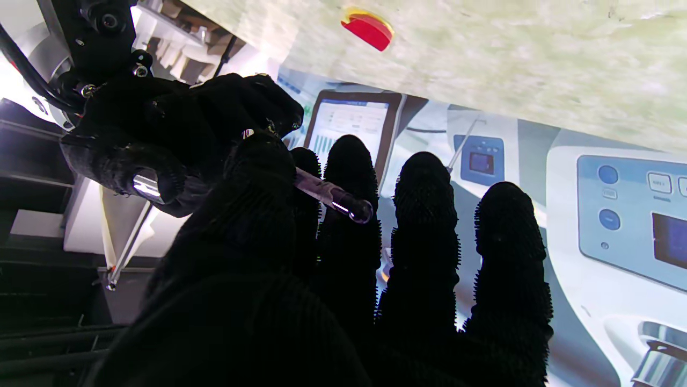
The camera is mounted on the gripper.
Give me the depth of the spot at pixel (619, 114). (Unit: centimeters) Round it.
Depth: 37 cm.
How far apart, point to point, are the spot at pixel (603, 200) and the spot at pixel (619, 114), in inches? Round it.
That's roughly 6 in.
